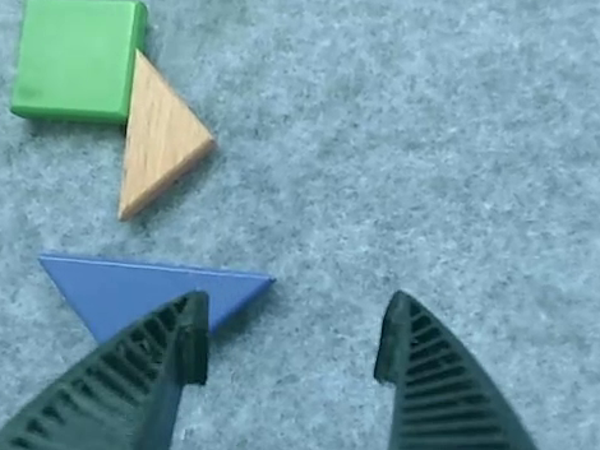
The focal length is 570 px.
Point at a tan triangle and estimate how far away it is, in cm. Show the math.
Location: (158, 143)
Edges: (127, 134), (213, 144)
Size in pixels = √((213 - 127)² + (144 - 134)²) = 87 px
True size ≈ 2.4 cm
Distance from the camera = focal length · true size / size in pixels = 570 · 2.4 / 87 = 15.7 cm
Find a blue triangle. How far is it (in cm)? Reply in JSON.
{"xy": [146, 288], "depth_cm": 15.4}
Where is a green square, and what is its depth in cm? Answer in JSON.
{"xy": [78, 61], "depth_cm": 16.4}
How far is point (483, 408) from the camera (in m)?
0.092
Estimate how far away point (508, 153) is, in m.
0.155
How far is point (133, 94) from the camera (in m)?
0.161
